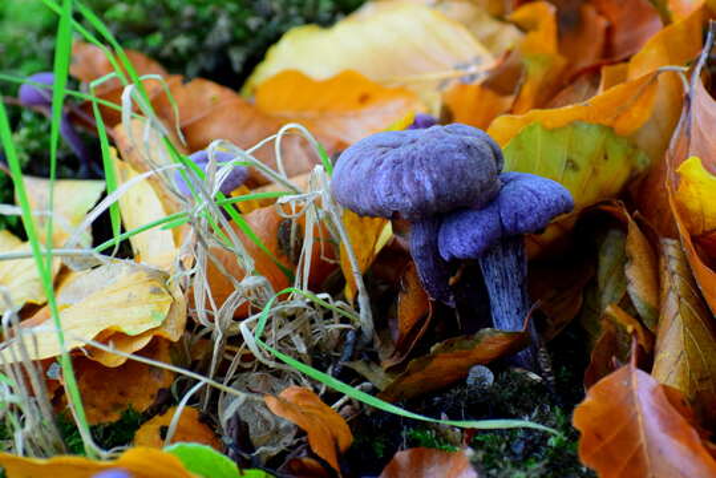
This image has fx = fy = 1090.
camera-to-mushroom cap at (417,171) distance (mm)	192
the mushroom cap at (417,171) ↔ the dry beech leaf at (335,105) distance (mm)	121
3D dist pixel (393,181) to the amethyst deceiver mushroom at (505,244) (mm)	28
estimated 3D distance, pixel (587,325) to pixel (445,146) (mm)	56
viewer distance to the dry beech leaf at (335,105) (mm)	308
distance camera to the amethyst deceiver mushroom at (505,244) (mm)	206
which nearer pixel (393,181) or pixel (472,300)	pixel (393,181)
